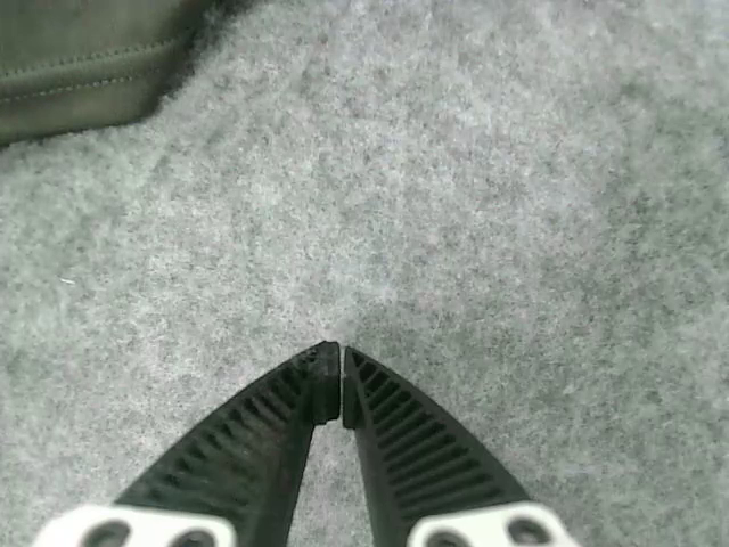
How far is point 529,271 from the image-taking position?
0.455 ft

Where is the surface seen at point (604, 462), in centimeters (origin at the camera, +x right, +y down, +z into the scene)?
(5.9, 4.9, 13.3)

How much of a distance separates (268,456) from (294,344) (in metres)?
0.052

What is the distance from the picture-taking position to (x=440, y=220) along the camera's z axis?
141mm

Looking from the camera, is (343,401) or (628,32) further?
(628,32)

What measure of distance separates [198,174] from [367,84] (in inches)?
2.12

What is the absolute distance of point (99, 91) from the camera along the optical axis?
0.461ft

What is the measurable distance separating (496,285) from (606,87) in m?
0.064

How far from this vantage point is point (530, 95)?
144 millimetres

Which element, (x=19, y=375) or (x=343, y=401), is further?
(x=19, y=375)

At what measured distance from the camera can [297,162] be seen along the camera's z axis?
0.144 m

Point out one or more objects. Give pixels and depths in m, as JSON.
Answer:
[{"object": "dark olive shirt", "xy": [81, 56], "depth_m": 0.136}]

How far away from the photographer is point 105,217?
144 millimetres

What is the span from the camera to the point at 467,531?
70 mm

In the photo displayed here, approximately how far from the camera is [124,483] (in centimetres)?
13.6

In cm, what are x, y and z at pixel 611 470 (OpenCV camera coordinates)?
(6.1, 5.1, 13.3)

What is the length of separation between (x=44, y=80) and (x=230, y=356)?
88 mm
